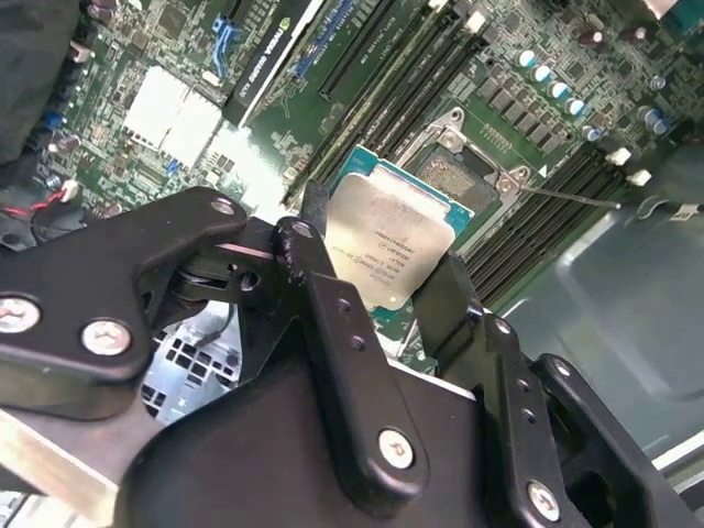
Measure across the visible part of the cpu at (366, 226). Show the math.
Actual span ≈ 4.1 cm
Edge pixels: (328, 204), (434, 267)
Span in pixels = √((434 - 328)² + (267 - 204)²) = 123 px
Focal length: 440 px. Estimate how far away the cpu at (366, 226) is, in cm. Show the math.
Depth = focal length · actual span / span in pixels = 440 · 4.1 / 123 = 14.7 cm
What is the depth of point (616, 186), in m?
0.270
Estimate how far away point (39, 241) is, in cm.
27.5
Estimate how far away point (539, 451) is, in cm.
7.7
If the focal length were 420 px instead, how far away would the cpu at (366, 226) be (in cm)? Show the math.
Depth = focal length · actual span / span in pixels = 420 · 4.1 / 123 = 14.0 cm
